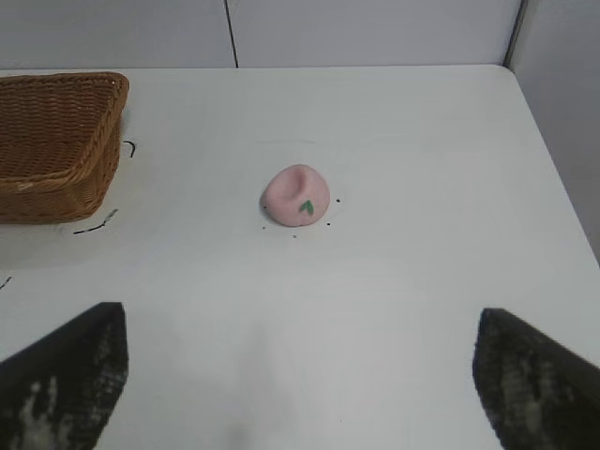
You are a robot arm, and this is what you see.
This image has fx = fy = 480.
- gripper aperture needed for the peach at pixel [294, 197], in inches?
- ~2.6 in
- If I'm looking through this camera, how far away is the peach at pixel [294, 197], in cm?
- ~46.7 cm
